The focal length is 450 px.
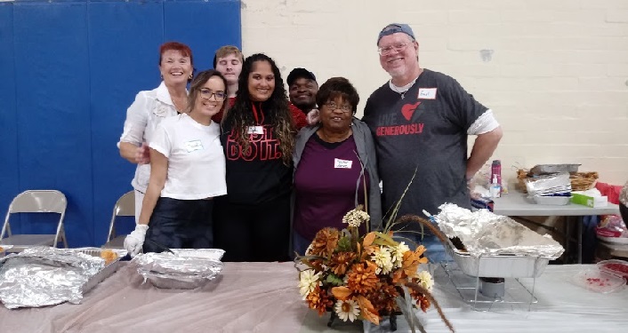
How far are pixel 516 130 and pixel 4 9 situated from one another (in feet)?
12.4

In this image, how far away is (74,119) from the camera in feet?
10.7

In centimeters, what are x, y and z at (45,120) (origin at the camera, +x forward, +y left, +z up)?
(328, 194, 33)

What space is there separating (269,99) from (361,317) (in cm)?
129

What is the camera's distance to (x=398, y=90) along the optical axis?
6.61 feet

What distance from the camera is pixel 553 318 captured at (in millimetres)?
1220

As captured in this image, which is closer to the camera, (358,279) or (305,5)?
(358,279)

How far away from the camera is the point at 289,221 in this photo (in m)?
2.17

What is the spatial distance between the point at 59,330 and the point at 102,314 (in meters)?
0.12

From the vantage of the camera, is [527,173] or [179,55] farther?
[527,173]

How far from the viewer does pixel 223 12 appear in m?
3.21

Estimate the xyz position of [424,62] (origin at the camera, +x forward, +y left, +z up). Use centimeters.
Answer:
(337, -82, 77)

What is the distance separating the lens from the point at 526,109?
3.38 meters

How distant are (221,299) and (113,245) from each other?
1889 millimetres

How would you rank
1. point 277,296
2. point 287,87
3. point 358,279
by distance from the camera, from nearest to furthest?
point 358,279 → point 277,296 → point 287,87

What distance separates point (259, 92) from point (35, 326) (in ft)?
4.18

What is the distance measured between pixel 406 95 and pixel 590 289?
1005 millimetres

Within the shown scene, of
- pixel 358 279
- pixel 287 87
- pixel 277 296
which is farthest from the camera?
pixel 287 87

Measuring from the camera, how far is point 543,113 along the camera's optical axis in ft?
11.1

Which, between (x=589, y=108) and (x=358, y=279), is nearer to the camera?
(x=358, y=279)

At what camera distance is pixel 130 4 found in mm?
3172

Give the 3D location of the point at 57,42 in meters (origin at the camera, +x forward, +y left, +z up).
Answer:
(3.21, 1.82, 0.88)

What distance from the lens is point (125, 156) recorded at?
229 cm
